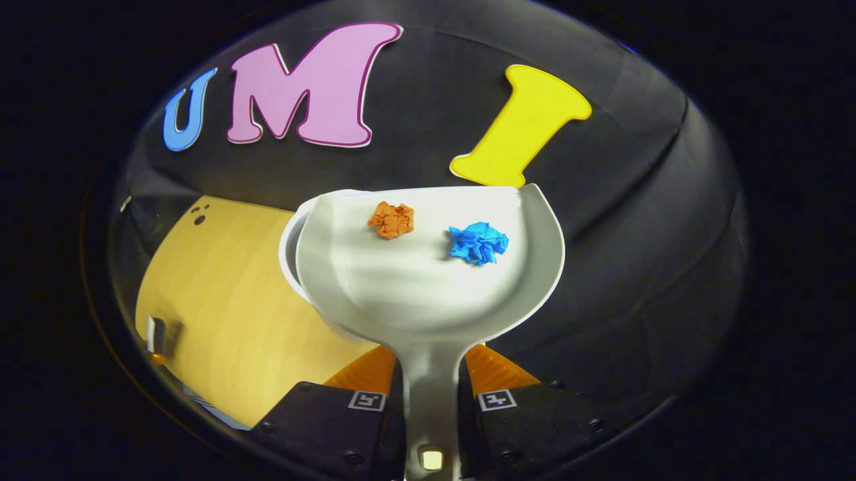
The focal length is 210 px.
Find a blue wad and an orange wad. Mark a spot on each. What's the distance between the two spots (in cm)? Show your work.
Blue wad: pixel (478, 242), depth ≈ 15.6 cm
Orange wad: pixel (391, 219), depth ≈ 17.0 cm
Difference across the image ≈ 7.1 cm
Depth difference = 17.0 − 15.6 = 1.4 cm
Distance = √(difference across the image² + depth difference²) = √(7.1² + 1.4²) = 7.2 cm
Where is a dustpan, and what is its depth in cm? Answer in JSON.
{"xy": [428, 287], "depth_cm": 15.2}
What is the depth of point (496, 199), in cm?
17.6
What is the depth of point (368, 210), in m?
0.18
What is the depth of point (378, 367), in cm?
9.3
